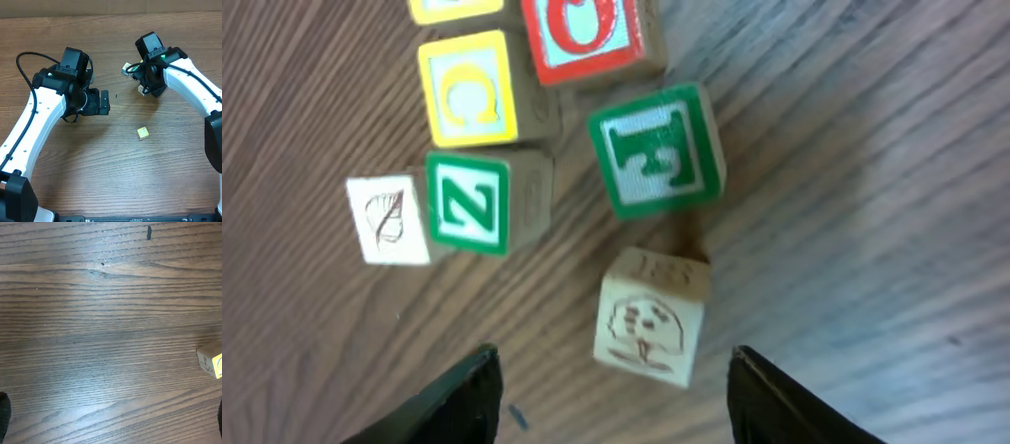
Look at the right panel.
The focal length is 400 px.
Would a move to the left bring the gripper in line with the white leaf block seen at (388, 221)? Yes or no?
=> Yes.
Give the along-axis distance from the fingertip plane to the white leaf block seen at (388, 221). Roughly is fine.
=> 5 centimetres.
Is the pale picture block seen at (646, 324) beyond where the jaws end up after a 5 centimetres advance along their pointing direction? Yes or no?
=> No.
